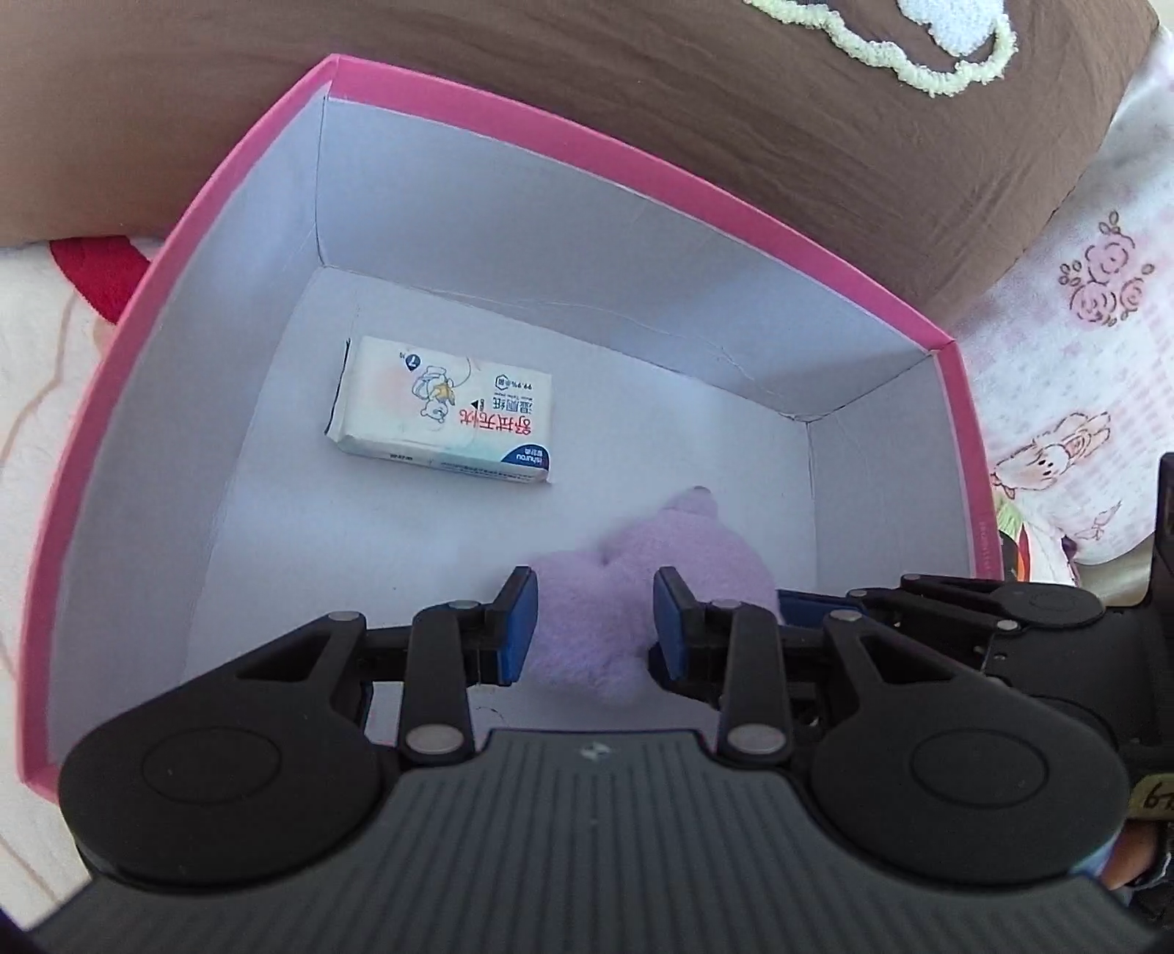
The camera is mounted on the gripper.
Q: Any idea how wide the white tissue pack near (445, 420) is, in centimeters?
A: 4.3 centimeters
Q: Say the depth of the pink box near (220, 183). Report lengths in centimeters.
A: 9.6 centimeters
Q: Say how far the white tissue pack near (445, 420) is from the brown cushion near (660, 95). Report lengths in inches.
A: 5.4 inches
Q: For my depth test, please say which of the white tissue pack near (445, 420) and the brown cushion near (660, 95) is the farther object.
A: the white tissue pack
